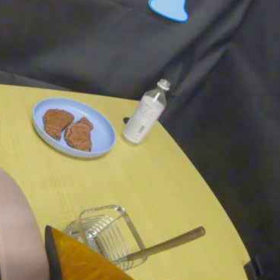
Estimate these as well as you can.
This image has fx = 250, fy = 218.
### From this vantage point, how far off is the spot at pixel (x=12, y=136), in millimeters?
Somewhere near 465 mm.

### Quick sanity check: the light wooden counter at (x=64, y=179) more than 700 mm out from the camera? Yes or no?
No.

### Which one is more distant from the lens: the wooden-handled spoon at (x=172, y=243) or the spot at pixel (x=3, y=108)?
The spot at pixel (x=3, y=108) is further.

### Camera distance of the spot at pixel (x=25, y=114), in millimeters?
Close to 556 mm.

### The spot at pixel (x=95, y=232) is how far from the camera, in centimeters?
Somewhere near 36 cm.

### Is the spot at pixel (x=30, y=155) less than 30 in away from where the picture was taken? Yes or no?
Yes.

